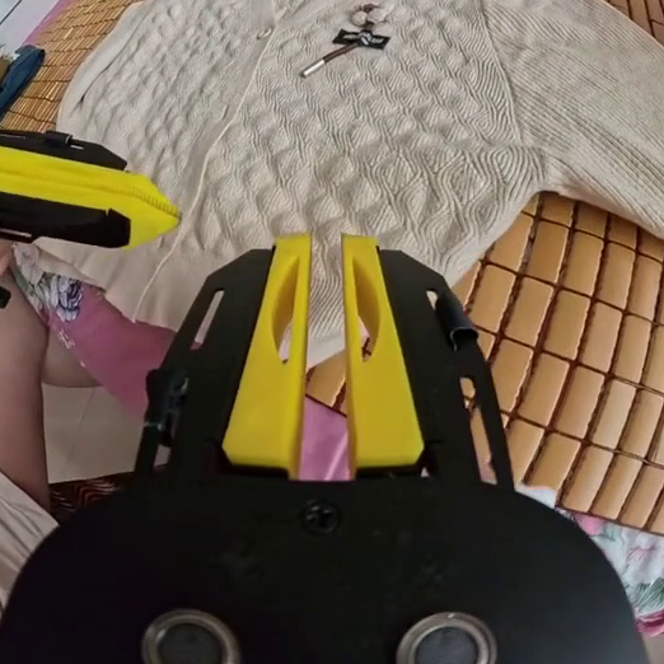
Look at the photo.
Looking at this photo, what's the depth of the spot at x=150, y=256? about 9.0 inches
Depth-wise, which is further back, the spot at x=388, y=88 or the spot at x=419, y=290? the spot at x=388, y=88
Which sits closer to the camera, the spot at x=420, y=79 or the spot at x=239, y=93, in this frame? the spot at x=420, y=79
